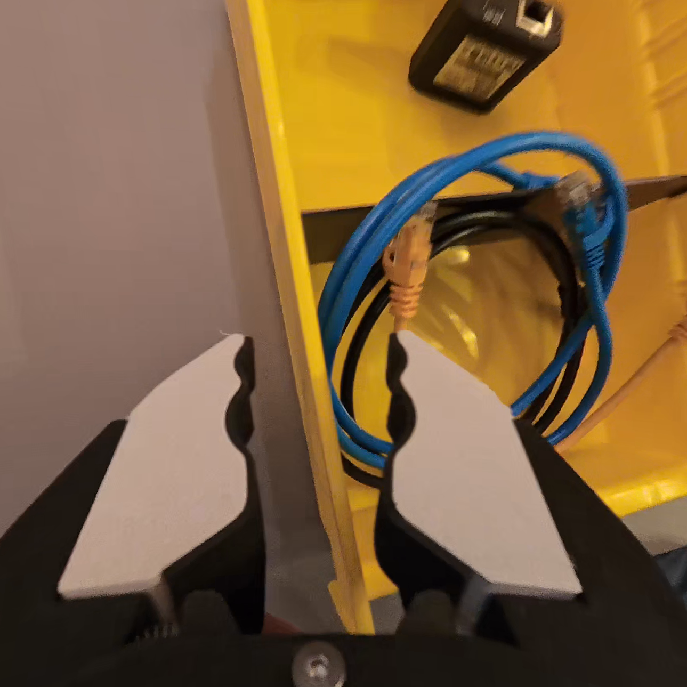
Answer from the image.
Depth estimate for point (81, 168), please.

197 mm.

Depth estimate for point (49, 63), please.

196 mm.

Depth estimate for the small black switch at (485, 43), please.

210 mm.

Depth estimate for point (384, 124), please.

239 mm.

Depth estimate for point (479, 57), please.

218 mm.

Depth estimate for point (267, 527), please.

208 mm.

